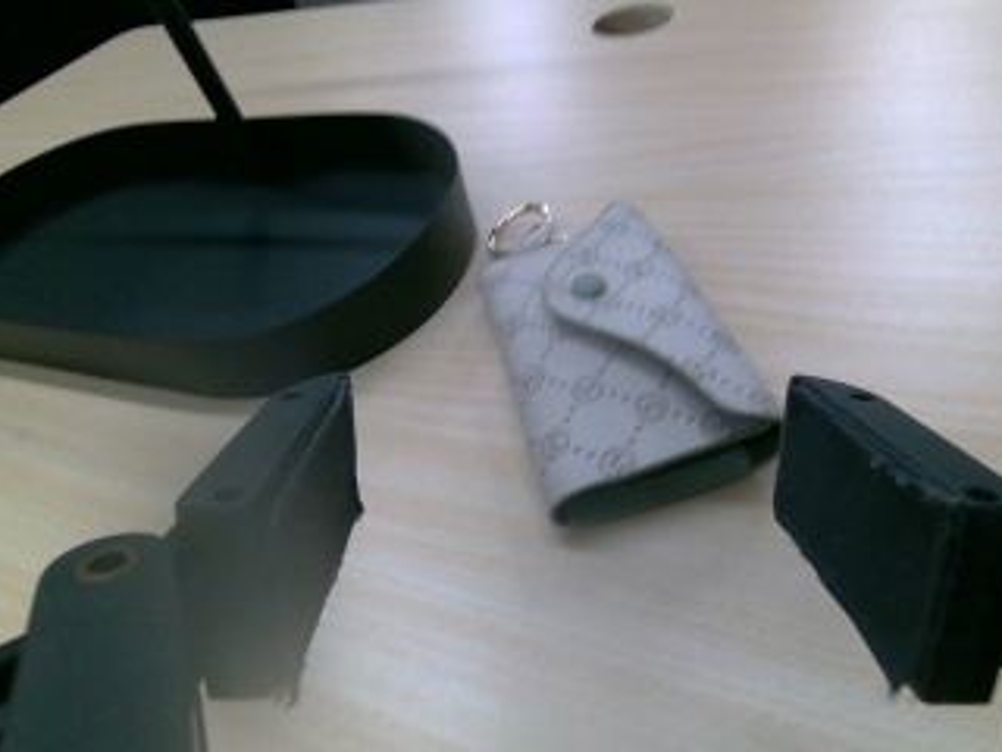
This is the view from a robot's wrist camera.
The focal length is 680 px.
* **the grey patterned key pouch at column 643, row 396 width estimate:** 60 millimeters
